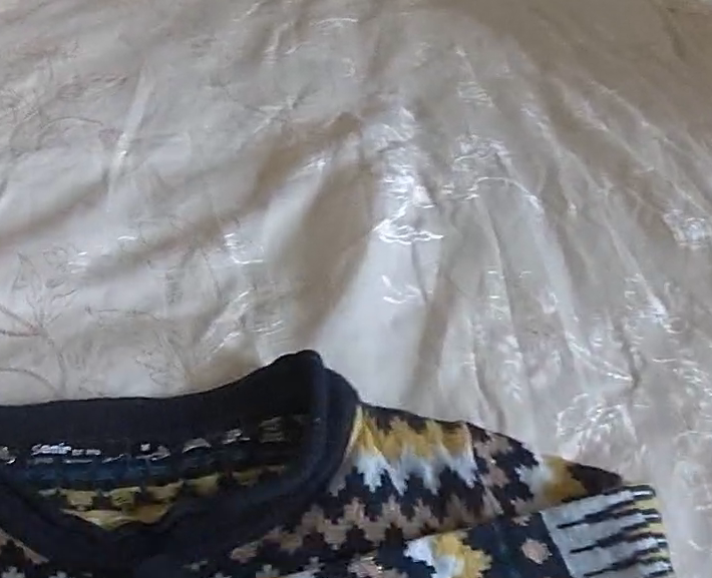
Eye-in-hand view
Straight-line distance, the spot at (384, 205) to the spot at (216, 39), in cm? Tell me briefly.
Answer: Best guess: 29.3cm.
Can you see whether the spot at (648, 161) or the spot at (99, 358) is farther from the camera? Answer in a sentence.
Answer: The spot at (648, 161), it's more distant.
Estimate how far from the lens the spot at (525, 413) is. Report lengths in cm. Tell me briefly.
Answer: 36.2cm.
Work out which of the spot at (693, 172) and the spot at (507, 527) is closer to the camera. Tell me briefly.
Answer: The spot at (507, 527), by the look of it.
